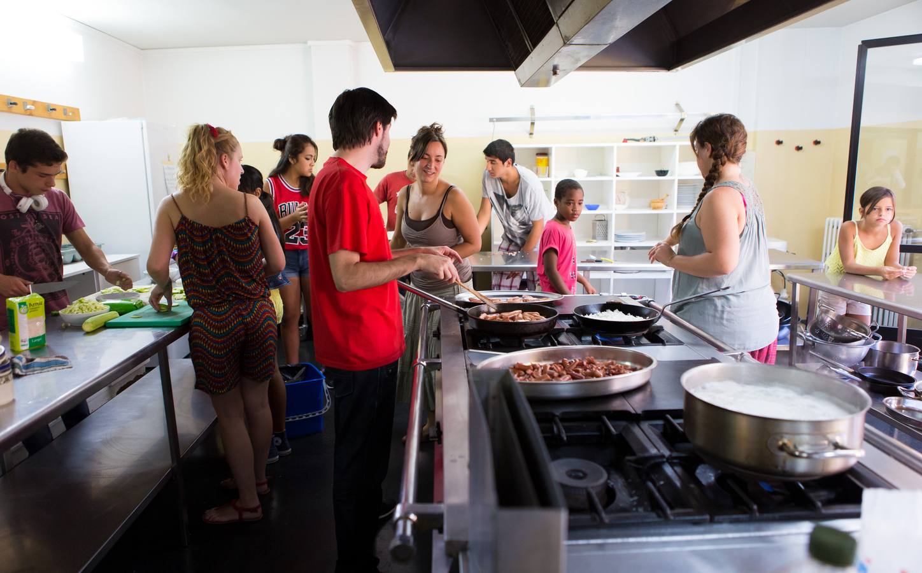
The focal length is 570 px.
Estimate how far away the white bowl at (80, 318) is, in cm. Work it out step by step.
Edge pixels: (59, 314), (107, 311)
Physical size ≈ 18.5 cm
Apparent size = √((107 − 59)² + (314 − 311)²) = 48 px
Distance = focal length × physical size / apparent size = 570 × 18.5 / 48 = 219.7 cm
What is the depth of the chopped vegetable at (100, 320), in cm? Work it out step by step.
Edge pixels: (81, 329), (117, 312)
Physical size ≈ 14.9 cm
Apparent size = √((117 − 81)² + (329 − 312)²) = 40 px
Distance = focal length × physical size / apparent size = 570 × 14.9 / 40 = 212.3 cm
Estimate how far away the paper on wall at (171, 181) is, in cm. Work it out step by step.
Edge pixels: (169, 163), (172, 193)
Physical size ≈ 26.6 cm
Apparent size = √((172 − 169)² + (193 − 163)²) = 30 px
Distance = focal length × physical size / apparent size = 570 × 26.6 / 30 = 505.4 cm
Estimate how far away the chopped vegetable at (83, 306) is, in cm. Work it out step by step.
Edge pixels: (59, 311), (108, 309)
Physical size ≈ 19.4 cm
Apparent size = √((108 − 59)² + (311 − 309)²) = 49 px
Distance = focal length × physical size / apparent size = 570 × 19.4 / 49 = 225.7 cm
